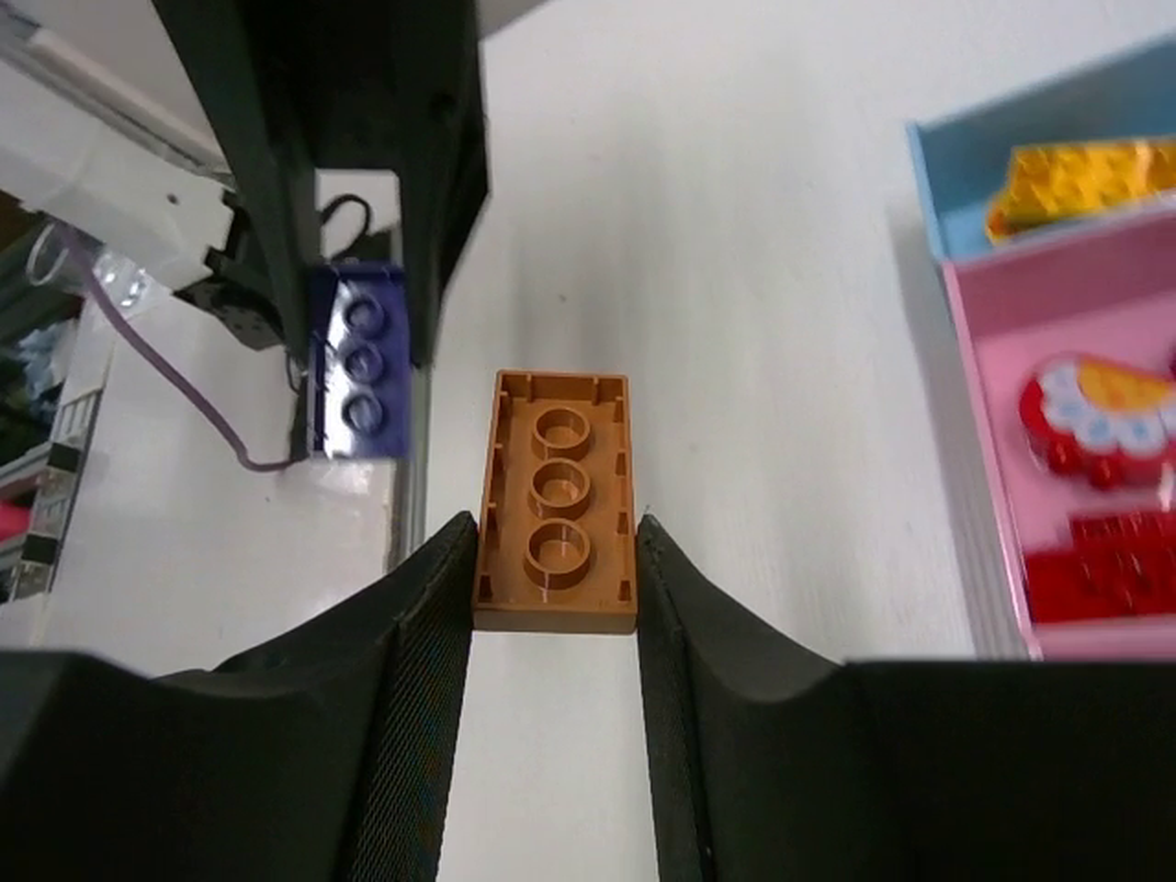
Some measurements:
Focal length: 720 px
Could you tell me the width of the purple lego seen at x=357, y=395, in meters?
~0.031 meters.

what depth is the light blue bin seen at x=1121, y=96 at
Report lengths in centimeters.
~30.1 centimeters.

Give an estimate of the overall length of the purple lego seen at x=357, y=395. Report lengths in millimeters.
~64 millimeters.

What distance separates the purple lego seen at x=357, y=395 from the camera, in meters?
~0.231 meters.

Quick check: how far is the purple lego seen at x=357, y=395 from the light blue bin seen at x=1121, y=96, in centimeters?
~33.5 centimeters.

